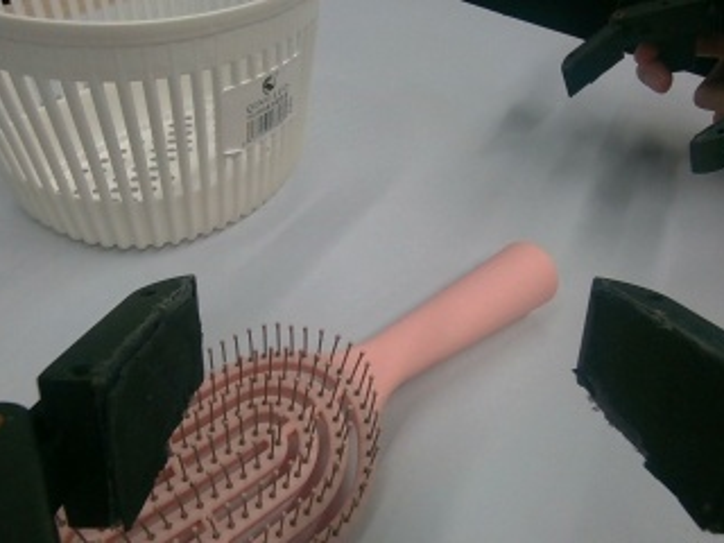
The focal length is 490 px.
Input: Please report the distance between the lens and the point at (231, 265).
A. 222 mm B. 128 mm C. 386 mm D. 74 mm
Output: A
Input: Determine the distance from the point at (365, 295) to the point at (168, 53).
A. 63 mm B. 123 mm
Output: B
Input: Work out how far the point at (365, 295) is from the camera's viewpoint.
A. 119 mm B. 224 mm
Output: B
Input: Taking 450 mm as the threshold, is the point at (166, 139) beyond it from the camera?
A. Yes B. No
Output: B
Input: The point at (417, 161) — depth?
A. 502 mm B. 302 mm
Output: B
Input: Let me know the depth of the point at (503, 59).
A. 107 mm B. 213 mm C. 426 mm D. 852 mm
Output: C
